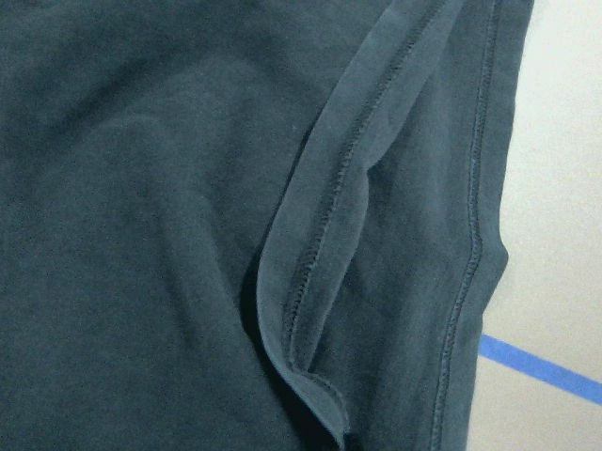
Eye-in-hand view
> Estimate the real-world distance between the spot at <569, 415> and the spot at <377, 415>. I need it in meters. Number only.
0.098
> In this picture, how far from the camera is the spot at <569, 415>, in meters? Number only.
0.202
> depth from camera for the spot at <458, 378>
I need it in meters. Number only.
0.190
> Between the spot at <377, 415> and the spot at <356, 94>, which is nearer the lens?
spot at <377, 415>
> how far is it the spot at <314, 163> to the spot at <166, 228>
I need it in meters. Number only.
0.070
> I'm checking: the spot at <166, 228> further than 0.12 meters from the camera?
yes
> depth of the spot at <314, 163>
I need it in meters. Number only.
0.197
